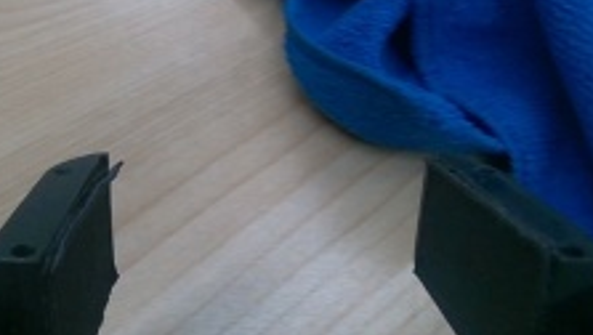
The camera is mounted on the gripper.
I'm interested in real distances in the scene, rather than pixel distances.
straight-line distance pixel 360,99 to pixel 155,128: 0.059 m
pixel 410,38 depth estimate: 0.172 m
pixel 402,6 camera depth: 0.166 m
